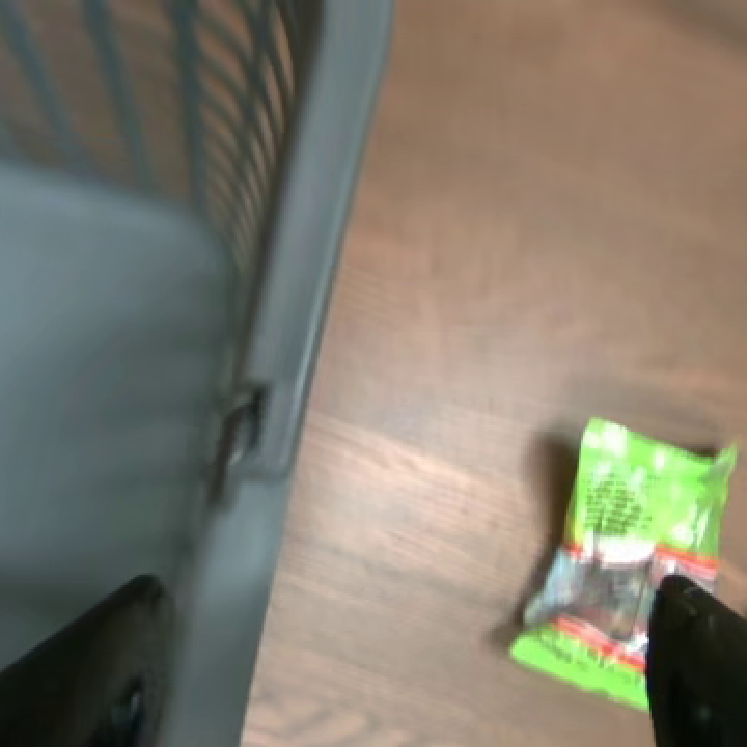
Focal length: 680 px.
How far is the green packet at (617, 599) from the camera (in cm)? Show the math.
True size ≈ 15.8 cm
Endpoints: (587, 690), (669, 447)
Size in pixels = √((669 - 587)² + (690 - 447)²) = 256 px
Distance from the camera = focal length · true size / size in pixels = 680 · 15.8 / 256 = 42.0 cm
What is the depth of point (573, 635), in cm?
40.6
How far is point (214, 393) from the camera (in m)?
0.38
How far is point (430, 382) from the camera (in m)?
0.43
